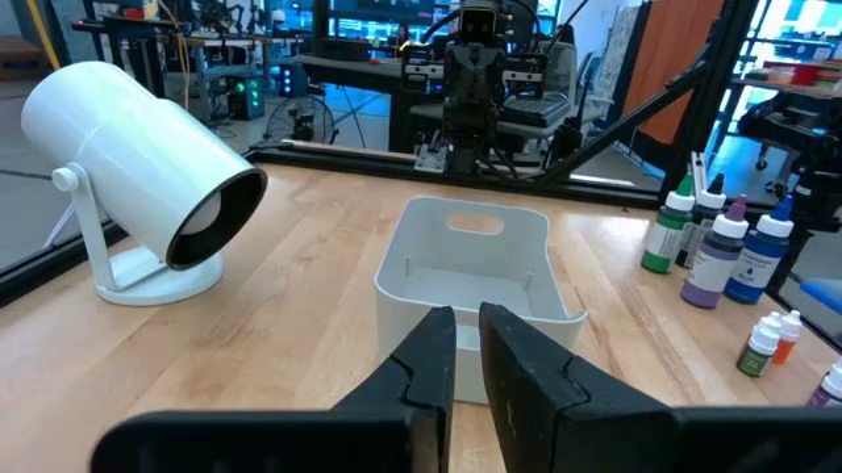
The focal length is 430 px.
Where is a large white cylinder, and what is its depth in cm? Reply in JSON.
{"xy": [132, 171], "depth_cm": 31.2}
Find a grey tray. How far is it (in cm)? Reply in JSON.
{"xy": [480, 263], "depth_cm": 45.3}
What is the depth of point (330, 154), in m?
0.797
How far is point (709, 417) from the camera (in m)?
0.035
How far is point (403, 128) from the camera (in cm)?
115.7
